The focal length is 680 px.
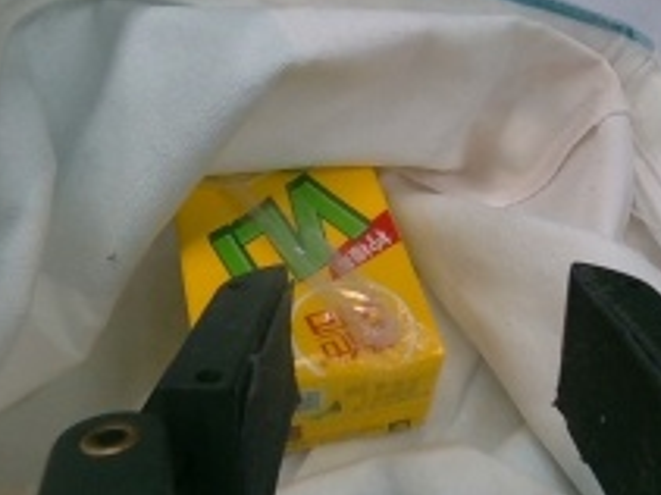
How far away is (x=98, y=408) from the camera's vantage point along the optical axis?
0.666 ft

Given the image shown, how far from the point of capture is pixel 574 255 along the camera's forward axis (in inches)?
7.40

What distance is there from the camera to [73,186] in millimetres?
184

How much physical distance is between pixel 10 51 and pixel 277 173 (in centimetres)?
8.0

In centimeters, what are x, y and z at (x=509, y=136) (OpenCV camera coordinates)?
(6.4, -3.9, 24.1)

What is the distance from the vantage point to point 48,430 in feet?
0.640

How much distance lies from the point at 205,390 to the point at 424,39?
6.19 inches

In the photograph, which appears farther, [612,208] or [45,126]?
[612,208]

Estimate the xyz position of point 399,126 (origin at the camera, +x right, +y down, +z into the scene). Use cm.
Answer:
(2.3, -3.9, 22.1)

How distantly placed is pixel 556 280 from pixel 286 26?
0.103m

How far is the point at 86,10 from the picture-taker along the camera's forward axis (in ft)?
0.619

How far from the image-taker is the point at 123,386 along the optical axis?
207mm

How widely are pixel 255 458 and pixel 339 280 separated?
11.3 centimetres

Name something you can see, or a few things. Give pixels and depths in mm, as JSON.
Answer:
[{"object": "carton", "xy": [327, 308], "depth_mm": 185}, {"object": "cloth", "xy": [10, 214], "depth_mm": 151}]

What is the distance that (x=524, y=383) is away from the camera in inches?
7.57

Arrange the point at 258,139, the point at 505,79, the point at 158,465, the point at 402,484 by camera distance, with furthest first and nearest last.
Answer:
1. the point at 505,79
2. the point at 258,139
3. the point at 402,484
4. the point at 158,465

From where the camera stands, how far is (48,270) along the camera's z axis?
7.28 inches

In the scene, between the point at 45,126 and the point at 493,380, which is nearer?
the point at 45,126
